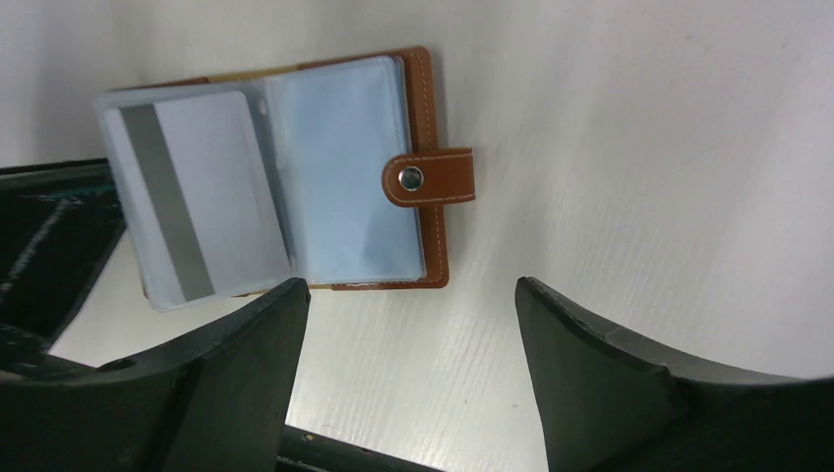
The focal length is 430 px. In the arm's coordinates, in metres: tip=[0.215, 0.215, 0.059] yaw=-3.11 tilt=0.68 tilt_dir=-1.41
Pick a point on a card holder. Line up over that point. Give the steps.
Card holder: pixel (363, 228)
Spot straight below the gripper: (420, 258)
Gap right in the image ≈ -0.026 m
Gap up in the image ≈ 0.012 m
Image right, in the arm's axes = (cos(yaw), sin(yaw)) = (cos(-3.11), sin(-3.11)) = (-1.000, -0.032)
Image up, in the arm's axes = (-sin(yaw), cos(yaw)) = (0.032, -1.000)
Move = gap right * image right + gap up * image up = -0.026 * (-1.000, -0.032) + 0.012 * (0.032, -1.000) = (0.026, -0.011) m
Target = tip + move = (0.215, 0.215) + (0.026, -0.011) = (0.241, 0.204) m
Distance to move = sqrt(0.026^2 + (-0.011)^2) = 0.028 m
Lined up to begin with (within 0.02 m)? 0.028 >= 0.02, so no
